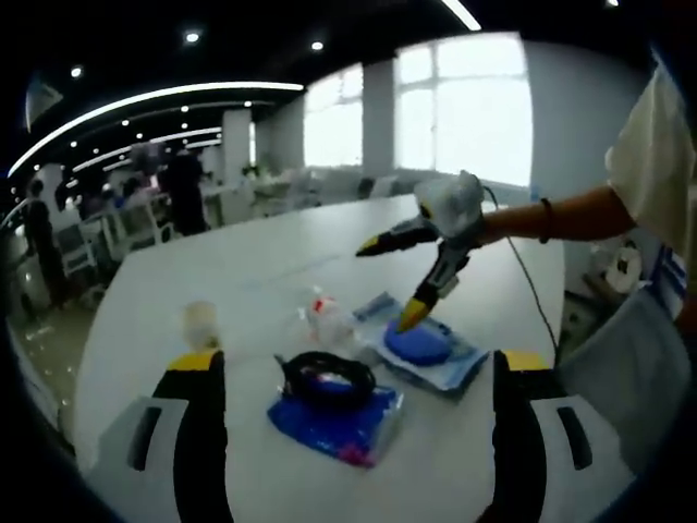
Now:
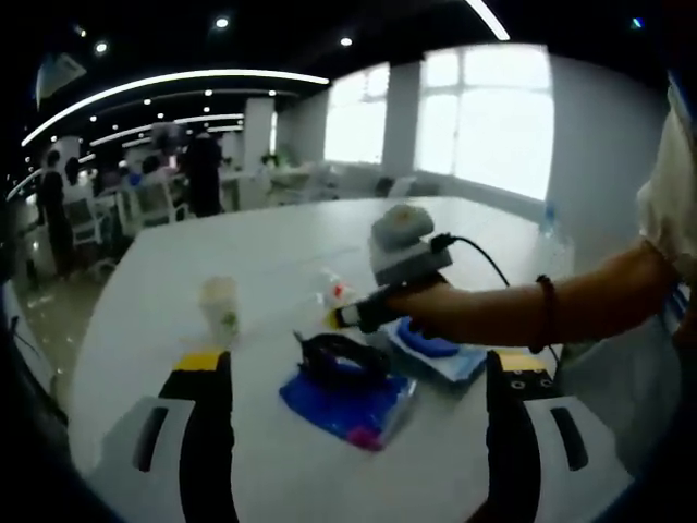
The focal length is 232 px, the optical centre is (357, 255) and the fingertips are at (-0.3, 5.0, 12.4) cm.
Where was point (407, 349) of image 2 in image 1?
[395, 360]
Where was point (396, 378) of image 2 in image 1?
[384, 392]
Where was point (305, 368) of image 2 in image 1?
[287, 394]
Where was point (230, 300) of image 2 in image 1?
[211, 325]
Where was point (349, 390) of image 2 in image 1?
[335, 409]
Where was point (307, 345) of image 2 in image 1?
[289, 368]
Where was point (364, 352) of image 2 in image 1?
[350, 367]
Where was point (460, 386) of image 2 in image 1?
[451, 394]
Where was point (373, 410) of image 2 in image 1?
[361, 425]
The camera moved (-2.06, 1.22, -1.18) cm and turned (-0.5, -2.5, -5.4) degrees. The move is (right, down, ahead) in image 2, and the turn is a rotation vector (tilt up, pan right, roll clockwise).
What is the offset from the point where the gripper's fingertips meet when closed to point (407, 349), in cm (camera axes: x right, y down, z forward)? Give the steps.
In image 1: (395, 360)
Lens distortion: too large to triangulate
Depth by eye ≈ 30.1 cm
Right of the camera ≈ 7.0 cm
Down from the camera ≈ 13.2 cm
From the fingertips = (right, down, depth) − fingertips = (7.0, 13.2, 30.1) − (-0.3, 5.0, 12.4) = (7.3, 8.2, 17.7) cm
Between the fingers? no
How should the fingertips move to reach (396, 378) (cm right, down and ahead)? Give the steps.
In image 1: (384, 392)
Lens distortion: too large to triangulate
Depth by eye ≈ 24.4 cm
Right of the camera ≈ 4.6 cm
Down from the camera ≈ 14.6 cm
From the fingertips = (right, down, depth) − fingertips = (4.6, 14.6, 24.4) − (-0.3, 5.0, 12.4) = (4.9, 9.6, 12.0) cm
Between the fingers? no
